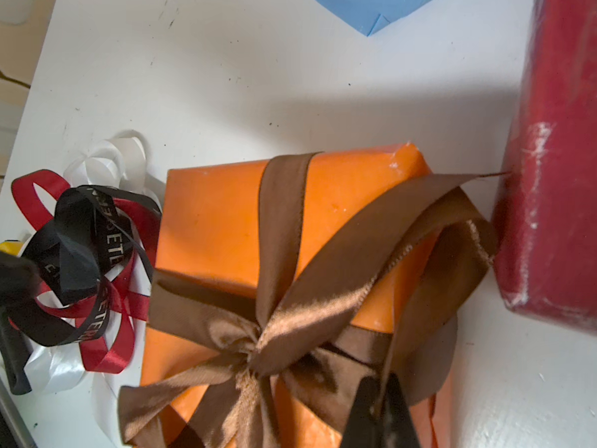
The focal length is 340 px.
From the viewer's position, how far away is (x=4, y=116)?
64.9cm

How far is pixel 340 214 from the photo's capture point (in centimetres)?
11.6

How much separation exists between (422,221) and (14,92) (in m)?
0.754

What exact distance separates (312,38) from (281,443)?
0.741ft

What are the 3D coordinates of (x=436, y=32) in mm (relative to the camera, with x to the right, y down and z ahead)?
(80, -105, 178)

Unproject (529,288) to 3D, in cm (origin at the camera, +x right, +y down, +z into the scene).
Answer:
(6.2, 1.6, 8.0)

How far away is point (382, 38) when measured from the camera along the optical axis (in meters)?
0.201

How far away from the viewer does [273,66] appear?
260 mm

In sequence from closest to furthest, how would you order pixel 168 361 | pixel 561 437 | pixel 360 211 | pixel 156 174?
pixel 360 211 → pixel 561 437 → pixel 168 361 → pixel 156 174

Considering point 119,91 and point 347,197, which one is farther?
point 119,91

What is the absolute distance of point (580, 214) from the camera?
74 mm

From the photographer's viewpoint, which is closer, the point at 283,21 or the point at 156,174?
the point at 283,21

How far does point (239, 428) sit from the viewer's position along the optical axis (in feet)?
0.469

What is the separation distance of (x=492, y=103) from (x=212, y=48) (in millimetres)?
246

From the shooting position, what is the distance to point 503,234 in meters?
0.092

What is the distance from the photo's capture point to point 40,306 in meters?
0.397

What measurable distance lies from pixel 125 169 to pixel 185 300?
0.831ft

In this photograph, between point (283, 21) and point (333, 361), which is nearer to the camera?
point (333, 361)

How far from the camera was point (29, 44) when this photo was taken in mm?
638

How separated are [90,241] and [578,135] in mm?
363

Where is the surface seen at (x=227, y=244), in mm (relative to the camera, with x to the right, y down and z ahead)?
(-28, 8, 155)

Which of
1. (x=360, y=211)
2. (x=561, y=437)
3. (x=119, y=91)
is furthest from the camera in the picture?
(x=119, y=91)

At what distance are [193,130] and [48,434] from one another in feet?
1.093
